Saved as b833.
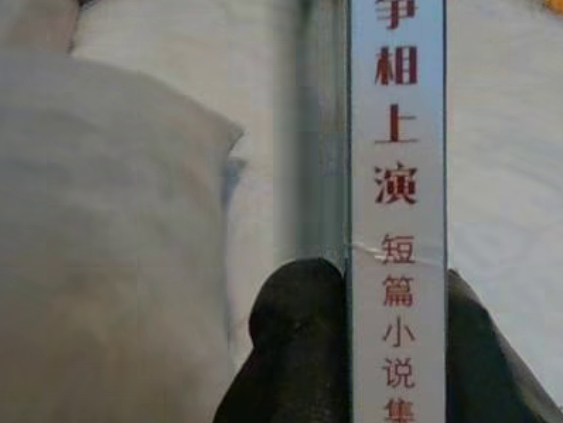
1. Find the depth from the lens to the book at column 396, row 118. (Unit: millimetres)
64 mm
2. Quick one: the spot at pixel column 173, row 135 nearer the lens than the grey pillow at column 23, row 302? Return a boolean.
False
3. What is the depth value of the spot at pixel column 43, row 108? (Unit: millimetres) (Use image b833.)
358 mm
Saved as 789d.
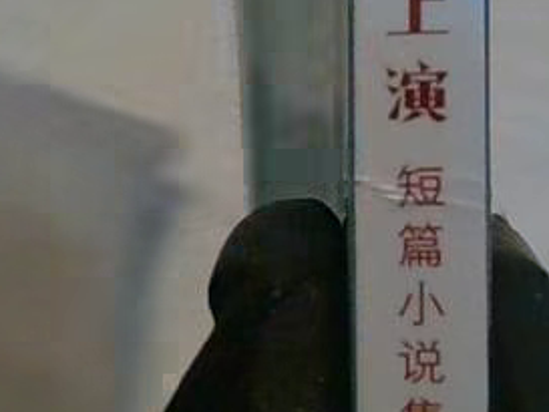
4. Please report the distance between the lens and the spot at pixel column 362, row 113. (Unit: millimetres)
63 mm
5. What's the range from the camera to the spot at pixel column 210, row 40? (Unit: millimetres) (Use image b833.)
883 mm
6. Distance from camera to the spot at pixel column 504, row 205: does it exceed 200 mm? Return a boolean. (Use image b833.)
True
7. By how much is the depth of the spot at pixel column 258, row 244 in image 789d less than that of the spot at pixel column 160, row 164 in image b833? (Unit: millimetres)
282 mm
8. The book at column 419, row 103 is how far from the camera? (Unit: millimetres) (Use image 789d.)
62 mm
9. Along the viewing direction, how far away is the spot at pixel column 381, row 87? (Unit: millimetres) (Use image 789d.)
63 mm
